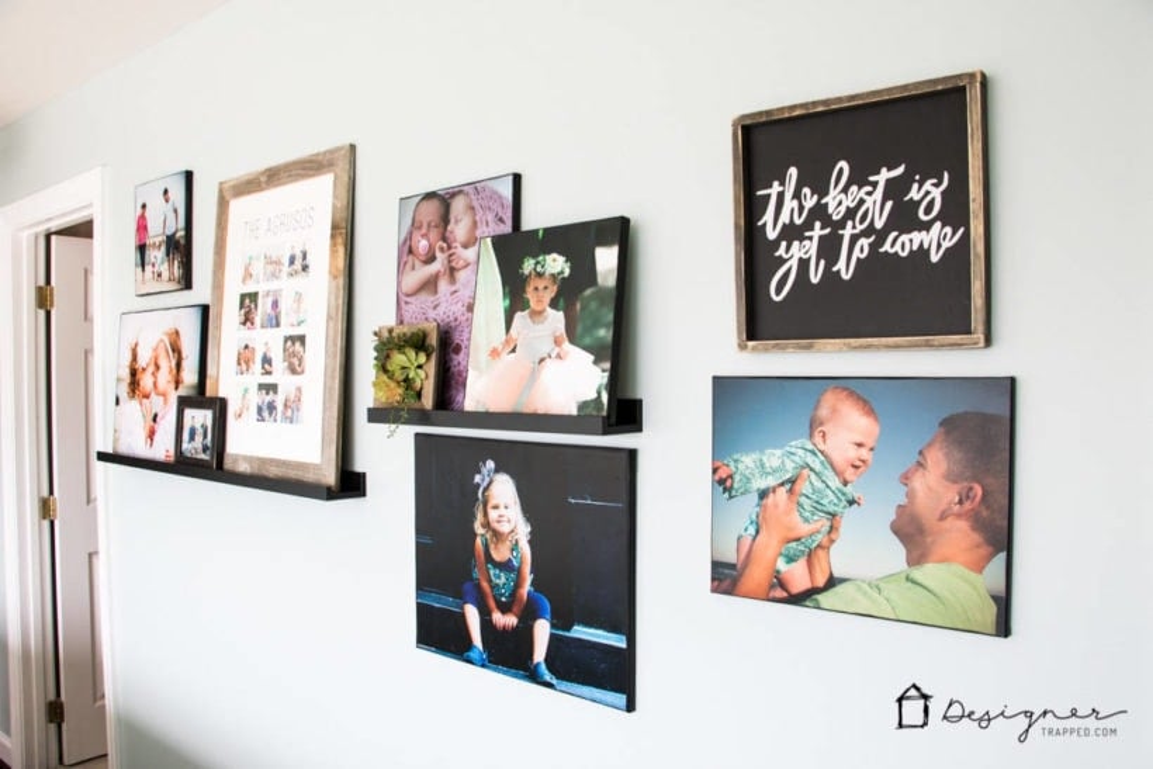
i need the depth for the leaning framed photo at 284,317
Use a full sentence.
The leaning framed photo at 284,317 lies at roughly 336 centimetres from the camera.
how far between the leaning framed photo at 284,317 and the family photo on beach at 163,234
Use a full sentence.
The Euclidean distance from the leaning framed photo at 284,317 to the family photo on beach at 163,234 measures 81 centimetres.
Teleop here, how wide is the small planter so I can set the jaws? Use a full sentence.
The true width of the small planter is 15 centimetres.
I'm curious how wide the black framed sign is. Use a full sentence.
The real-world width of the black framed sign is close to 57 centimetres.
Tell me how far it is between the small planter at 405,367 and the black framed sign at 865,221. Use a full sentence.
From the small planter at 405,367 to the black framed sign at 865,221 it is 116 centimetres.
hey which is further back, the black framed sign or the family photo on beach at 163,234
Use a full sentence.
Of the two, the black framed sign and the family photo on beach at 163,234, the farther is the family photo on beach.
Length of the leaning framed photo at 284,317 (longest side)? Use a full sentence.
In the real world, the longest dimension of the leaning framed photo at 284,317 is about 88 centimetres.
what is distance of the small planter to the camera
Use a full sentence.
Seen from the camera, the small planter lies at a depth of 285 centimetres.
